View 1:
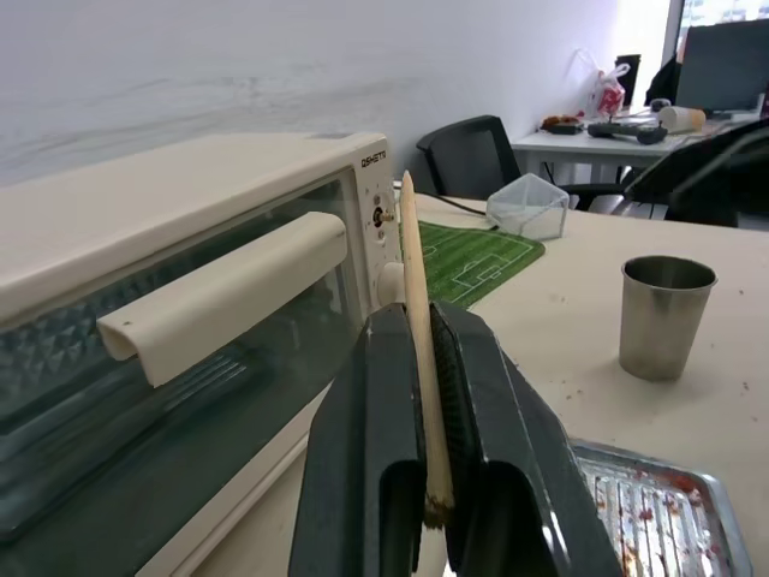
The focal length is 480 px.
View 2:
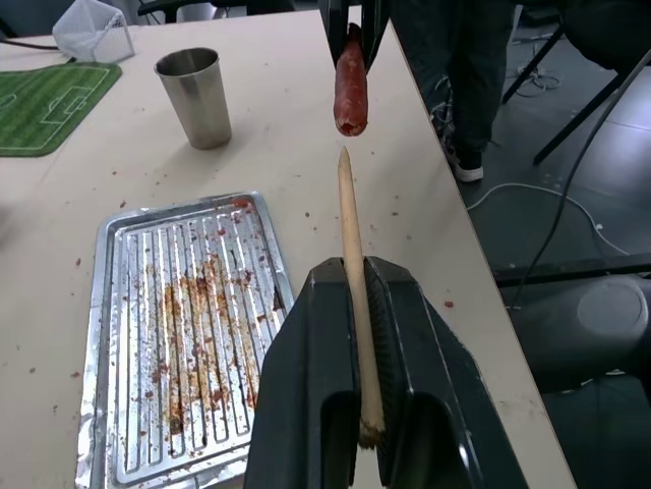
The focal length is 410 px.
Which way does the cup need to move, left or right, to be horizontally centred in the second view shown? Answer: right
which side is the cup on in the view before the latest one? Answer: right
